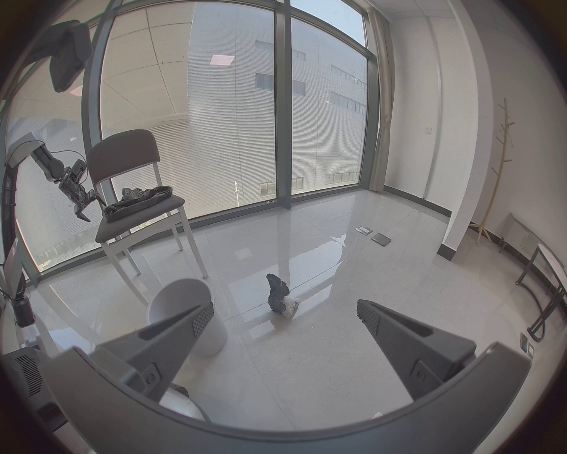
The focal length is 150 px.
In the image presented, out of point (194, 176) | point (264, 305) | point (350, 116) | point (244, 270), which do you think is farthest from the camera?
point (350, 116)

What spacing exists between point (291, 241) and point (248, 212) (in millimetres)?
571

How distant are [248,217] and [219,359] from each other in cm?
111.0

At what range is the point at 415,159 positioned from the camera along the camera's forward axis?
63.52 inches

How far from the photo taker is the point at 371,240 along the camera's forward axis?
1.051 m

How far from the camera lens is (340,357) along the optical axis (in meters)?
0.429

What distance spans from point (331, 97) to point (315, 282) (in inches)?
73.62

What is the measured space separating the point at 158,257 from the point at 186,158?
757 mm

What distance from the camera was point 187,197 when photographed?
3.704 ft

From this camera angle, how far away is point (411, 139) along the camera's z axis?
5.093 feet

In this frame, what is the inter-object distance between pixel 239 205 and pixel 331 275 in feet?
3.400

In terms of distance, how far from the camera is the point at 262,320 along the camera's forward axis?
573 mm

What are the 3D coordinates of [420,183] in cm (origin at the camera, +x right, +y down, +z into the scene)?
(194.7, -62.2, 165.8)

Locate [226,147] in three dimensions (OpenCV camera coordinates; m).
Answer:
(-0.464, -0.658, 1.129)

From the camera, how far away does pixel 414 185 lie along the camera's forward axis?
5.753ft

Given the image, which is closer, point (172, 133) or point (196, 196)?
point (172, 133)

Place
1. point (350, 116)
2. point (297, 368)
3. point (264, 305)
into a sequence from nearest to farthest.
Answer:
point (297, 368) < point (264, 305) < point (350, 116)

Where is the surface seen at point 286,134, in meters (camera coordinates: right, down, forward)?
(0.024, -0.787, 1.176)

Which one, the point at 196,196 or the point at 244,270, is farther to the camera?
the point at 196,196

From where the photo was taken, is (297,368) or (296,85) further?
(296,85)

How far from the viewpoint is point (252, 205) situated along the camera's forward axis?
1436 millimetres

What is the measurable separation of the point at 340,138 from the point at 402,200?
1.267 metres

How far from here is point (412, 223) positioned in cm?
126.4
